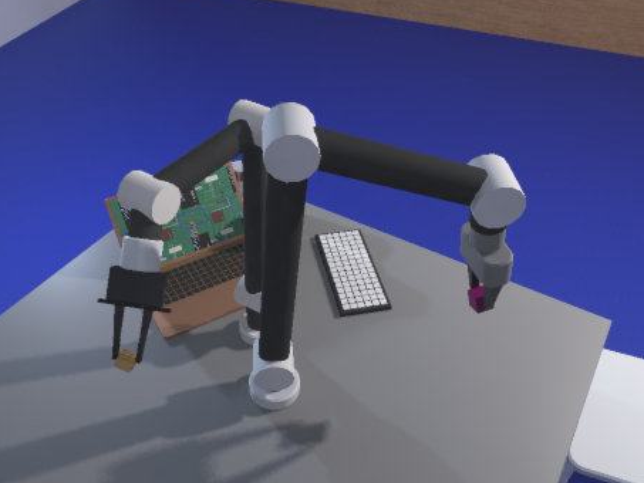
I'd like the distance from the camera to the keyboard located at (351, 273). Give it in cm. about 161 cm
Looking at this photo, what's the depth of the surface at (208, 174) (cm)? about 108 cm
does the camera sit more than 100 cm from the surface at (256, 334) yep
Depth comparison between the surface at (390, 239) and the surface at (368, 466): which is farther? the surface at (390, 239)
